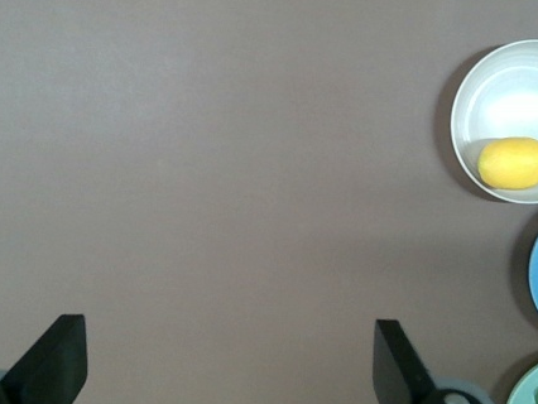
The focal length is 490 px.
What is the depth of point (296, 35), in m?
0.60
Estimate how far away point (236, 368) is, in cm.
63.0
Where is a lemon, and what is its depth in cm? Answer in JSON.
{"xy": [514, 164], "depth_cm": 55.2}
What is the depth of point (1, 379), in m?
0.12
